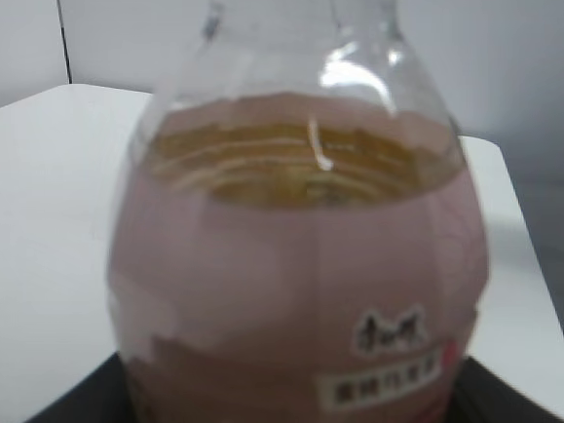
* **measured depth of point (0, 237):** 30.8 cm
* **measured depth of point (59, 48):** 57.3 cm
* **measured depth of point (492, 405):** 6.8 cm
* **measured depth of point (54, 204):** 34.6 cm
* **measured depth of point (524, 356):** 23.8 cm
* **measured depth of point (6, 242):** 30.3 cm
